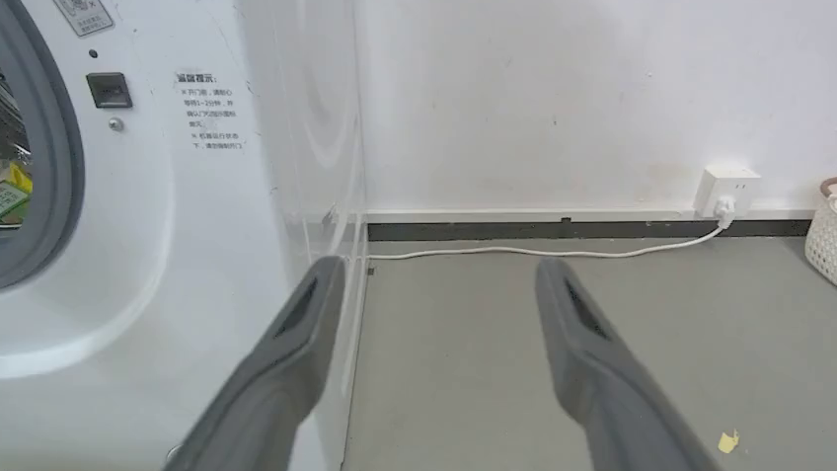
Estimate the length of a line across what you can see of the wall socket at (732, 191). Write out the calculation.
True size ≈ 10.6 cm
Edges: (698, 191), (755, 191)
Apparent size = 755 − 698 = 57 px
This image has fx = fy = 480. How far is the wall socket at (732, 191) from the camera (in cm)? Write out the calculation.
Depth = focal length × true size / apparent size = 480 × 10.6 / 57 = 89.3 cm
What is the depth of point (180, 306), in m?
0.370
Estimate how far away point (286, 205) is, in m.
0.336
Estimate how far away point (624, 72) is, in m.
0.805
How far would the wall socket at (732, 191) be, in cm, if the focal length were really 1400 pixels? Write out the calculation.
Depth = focal length × true size / apparent size = 1400 × 10.6 / 57 = 260.4 cm
